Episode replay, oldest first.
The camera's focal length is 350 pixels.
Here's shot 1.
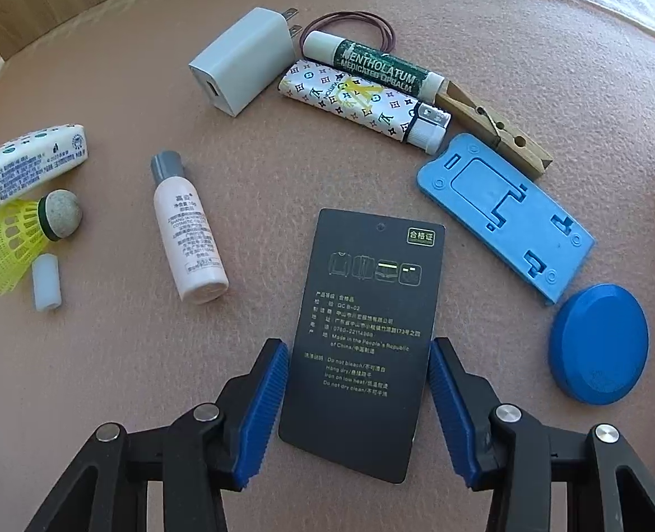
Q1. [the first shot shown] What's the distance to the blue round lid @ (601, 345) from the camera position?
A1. 10.0 cm

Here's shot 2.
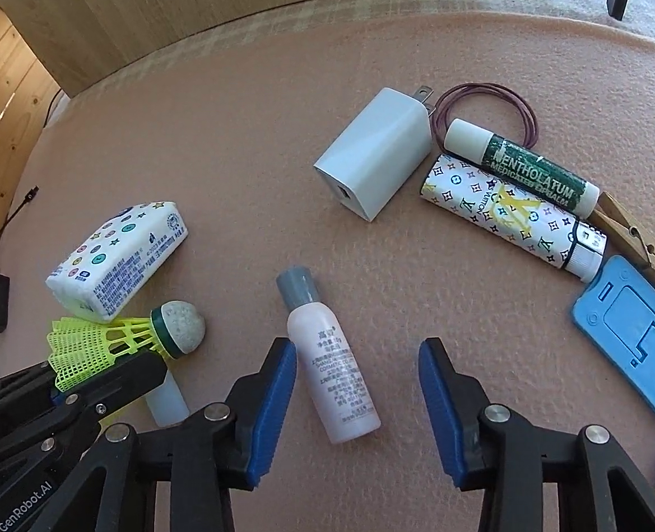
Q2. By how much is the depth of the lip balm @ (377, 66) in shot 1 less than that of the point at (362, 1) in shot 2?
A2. 7.0 cm

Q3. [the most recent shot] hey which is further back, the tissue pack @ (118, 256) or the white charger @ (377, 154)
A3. the tissue pack

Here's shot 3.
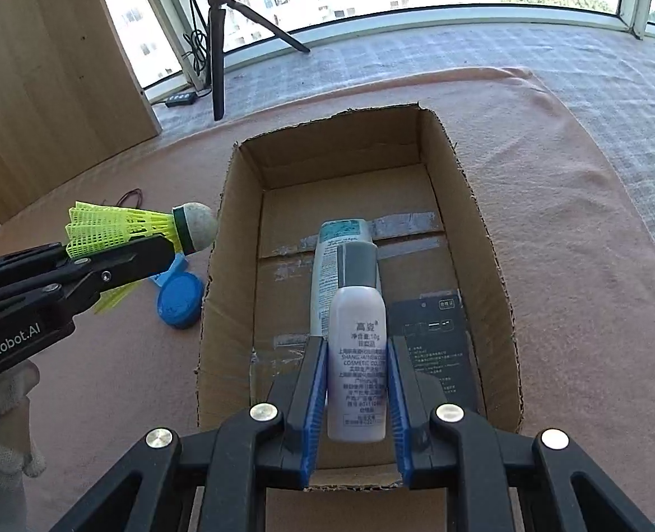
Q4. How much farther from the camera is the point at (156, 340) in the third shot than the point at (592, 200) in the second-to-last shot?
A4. 17.5 cm

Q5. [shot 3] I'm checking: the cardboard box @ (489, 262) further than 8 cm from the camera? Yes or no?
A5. yes

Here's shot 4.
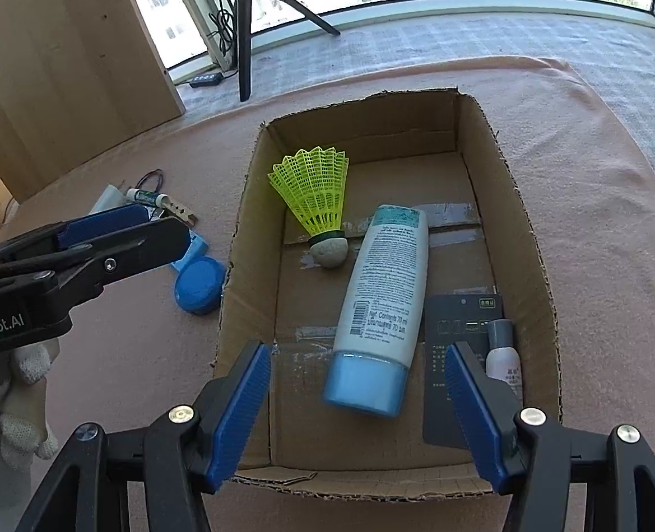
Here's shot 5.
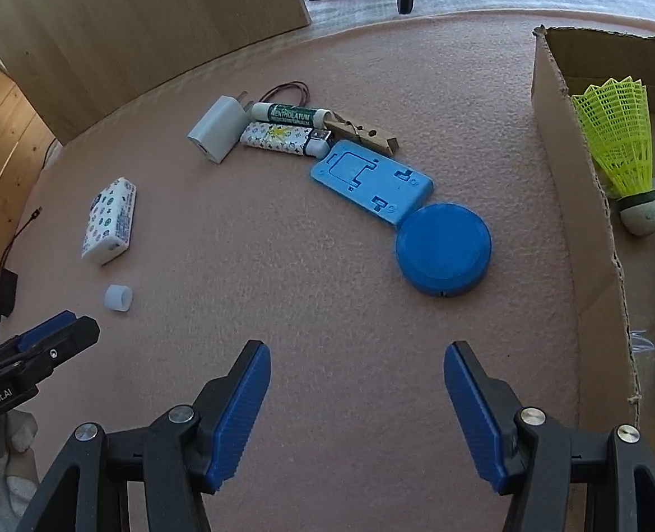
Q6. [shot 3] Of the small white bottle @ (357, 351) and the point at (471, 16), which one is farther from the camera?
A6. the point at (471, 16)

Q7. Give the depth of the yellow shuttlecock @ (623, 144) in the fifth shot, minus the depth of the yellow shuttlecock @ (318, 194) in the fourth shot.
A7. -12.2 cm

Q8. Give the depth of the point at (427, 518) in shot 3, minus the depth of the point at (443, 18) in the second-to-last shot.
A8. -25.9 cm

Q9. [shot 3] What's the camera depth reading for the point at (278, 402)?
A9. 8.9 cm

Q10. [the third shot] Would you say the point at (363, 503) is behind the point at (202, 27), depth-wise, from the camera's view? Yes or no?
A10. no

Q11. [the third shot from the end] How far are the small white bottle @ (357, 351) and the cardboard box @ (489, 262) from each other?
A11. 11.2 cm

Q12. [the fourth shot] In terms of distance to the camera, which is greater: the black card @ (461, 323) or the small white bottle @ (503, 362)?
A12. the black card

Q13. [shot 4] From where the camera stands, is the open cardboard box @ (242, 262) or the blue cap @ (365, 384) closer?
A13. the blue cap

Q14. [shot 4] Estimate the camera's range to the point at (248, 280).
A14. 22.1 cm

